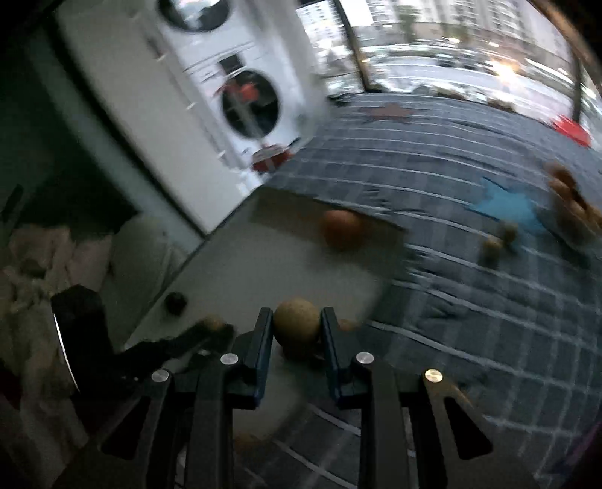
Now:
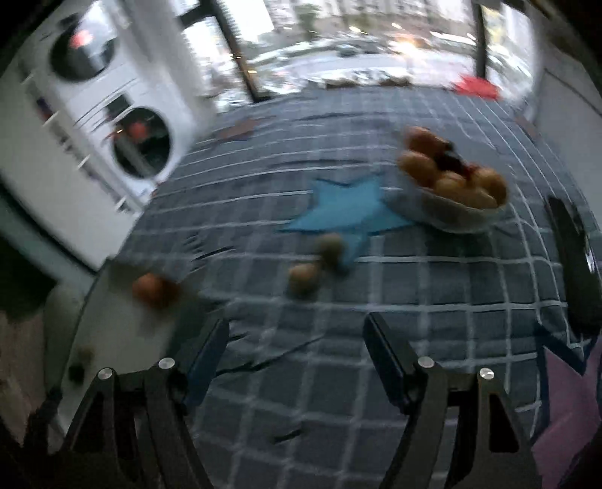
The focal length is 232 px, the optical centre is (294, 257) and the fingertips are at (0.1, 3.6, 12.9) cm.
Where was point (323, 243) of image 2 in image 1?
[502, 228]
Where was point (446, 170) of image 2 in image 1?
[574, 201]
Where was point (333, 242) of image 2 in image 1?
[510, 230]
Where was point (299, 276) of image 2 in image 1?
[492, 248]
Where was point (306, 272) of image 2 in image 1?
[498, 245]
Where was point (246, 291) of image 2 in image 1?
[440, 250]
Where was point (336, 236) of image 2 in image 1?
[514, 226]
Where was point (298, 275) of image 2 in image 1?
[492, 247]
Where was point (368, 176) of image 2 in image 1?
[522, 189]
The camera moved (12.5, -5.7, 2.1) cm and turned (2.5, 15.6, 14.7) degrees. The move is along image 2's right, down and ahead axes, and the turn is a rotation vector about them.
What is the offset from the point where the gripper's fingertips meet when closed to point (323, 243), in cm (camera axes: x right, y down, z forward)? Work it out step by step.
In image 1: (502, 228)
Lens distortion: too large to triangulate
Depth by eye ≈ 18.3 cm
Right of the camera = (x - centre x) × depth / focal length = (323 - 294) × 18.3 / 232 = 2.3 cm
Down from the camera = (y - centre y) × depth / focal length = (243 - 257) × 18.3 / 232 = -1.1 cm
Offset = (right, down, depth) - fingertips = (2.3, -1.1, 18.3) - (0.1, 3.6, 12.9) = (2.2, -4.7, 5.4) cm
Between the fingers? no
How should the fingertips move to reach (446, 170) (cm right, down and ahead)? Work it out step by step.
In image 1: (574, 201)
Lens distortion: too large to triangulate
Depth by eye ≈ 16.8 cm
Right of the camera ≈ 13.9 cm
Down from the camera ≈ -8.0 cm
Offset = (right, down, depth) - fingertips = (13.9, -8.0, 16.8) - (0.1, 3.6, 12.9) = (13.8, -11.6, 3.9) cm
Between the fingers? no
